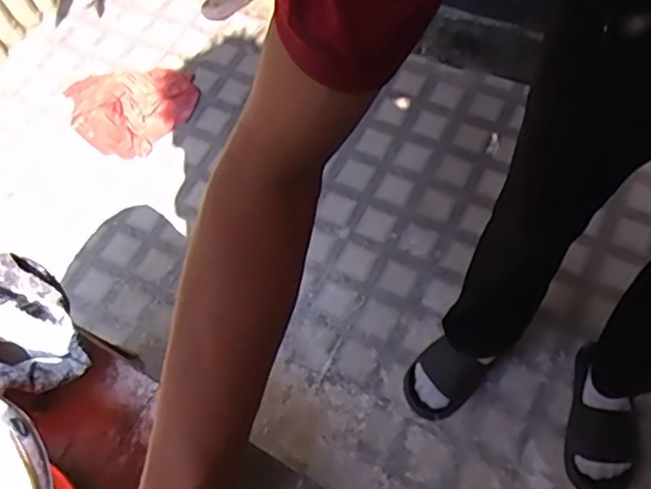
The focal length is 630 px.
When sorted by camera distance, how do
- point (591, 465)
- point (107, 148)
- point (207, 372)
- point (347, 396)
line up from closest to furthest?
point (207, 372) < point (591, 465) < point (347, 396) < point (107, 148)

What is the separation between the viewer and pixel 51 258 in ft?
4.966

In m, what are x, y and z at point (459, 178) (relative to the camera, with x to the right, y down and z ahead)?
(0.307, -0.151, 1.447)

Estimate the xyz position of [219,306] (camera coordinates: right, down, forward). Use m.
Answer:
(-0.063, 0.037, 0.377)

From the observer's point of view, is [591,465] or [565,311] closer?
[591,465]

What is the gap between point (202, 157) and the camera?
155.4 cm

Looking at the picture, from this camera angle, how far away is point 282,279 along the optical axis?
39.2cm

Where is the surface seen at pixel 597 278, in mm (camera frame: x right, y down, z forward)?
(545, 67, 1265)

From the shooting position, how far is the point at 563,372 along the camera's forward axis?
1215 millimetres

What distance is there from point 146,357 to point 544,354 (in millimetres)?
800

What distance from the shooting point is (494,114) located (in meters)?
1.510

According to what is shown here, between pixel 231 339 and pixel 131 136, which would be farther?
pixel 131 136

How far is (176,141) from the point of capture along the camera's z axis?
62.20 inches

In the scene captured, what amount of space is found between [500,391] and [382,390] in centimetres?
22.5

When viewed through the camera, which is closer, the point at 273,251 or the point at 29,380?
the point at 273,251

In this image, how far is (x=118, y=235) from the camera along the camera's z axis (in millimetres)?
1469

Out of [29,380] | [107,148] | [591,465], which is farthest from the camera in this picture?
[107,148]

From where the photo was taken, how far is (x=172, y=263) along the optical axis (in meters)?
1.429

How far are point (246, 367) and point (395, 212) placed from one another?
1.074 metres

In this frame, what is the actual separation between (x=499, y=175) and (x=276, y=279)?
1.135m

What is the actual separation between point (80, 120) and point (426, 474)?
1165 millimetres

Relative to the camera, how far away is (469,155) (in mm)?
1469

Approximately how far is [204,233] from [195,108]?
131.1 centimetres
